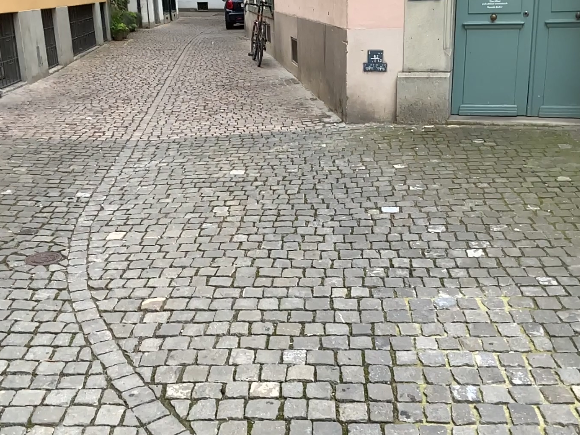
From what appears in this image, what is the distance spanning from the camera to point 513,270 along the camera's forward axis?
345 centimetres

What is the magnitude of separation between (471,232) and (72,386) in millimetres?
2366

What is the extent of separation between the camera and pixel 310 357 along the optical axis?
2761 millimetres

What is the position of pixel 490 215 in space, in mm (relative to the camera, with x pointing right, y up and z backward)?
(1217, 10, -4159)

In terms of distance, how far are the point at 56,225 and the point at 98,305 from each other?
122 cm

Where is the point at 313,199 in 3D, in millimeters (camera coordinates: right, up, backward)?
(159, 118, -4555)

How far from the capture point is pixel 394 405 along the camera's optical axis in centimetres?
246

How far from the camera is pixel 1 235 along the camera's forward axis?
4059 millimetres

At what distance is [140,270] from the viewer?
11.8ft

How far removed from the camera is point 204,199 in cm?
463

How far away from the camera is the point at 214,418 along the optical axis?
2.41 m

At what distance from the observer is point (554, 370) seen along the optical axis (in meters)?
2.63

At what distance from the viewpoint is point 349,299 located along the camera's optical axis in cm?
322

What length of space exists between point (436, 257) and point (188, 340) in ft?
4.72

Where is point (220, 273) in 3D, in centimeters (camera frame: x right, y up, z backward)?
(-36, -29, -351)

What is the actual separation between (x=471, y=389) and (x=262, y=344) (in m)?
0.85
